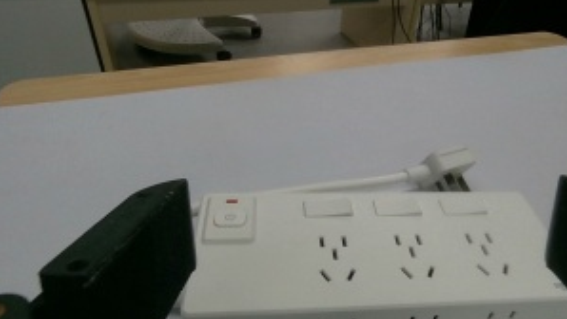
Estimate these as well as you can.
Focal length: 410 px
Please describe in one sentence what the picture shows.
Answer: A white power strip with its cord and plug lies on a pale tabletop, with dark gripper fingers visible at the left and right edges.
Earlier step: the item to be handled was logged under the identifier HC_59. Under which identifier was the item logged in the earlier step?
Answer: HC_59
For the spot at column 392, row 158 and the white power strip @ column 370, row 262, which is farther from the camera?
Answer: the spot at column 392, row 158
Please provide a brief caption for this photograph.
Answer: Power strip between gripper fingers
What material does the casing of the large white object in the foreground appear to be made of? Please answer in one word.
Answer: Plastic
